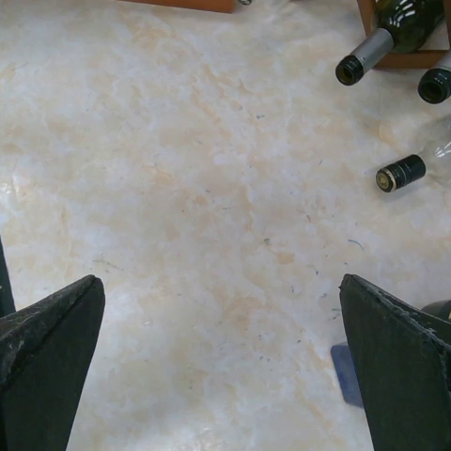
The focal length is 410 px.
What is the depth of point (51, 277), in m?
0.41
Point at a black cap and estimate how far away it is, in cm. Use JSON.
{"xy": [403, 171], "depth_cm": 44.0}
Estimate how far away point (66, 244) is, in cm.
42.0
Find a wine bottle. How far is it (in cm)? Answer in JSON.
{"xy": [400, 33], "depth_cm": 44.1}
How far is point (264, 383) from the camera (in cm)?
40.6
